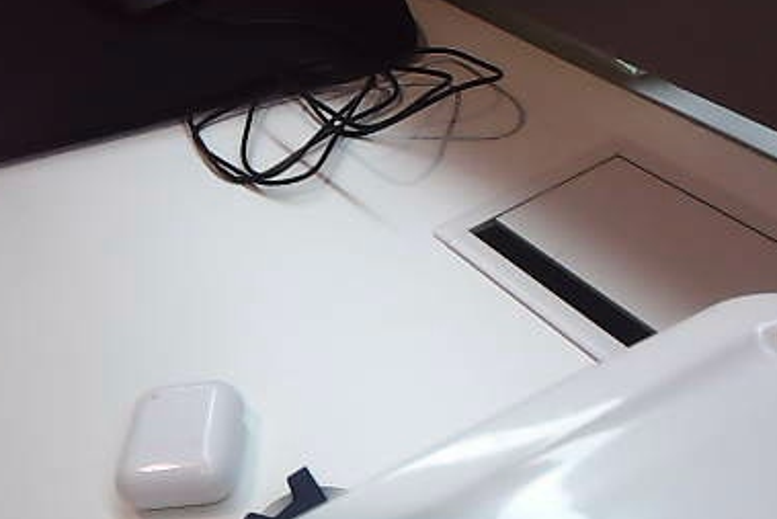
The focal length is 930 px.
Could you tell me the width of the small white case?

1.7in

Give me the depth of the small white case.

13.4in

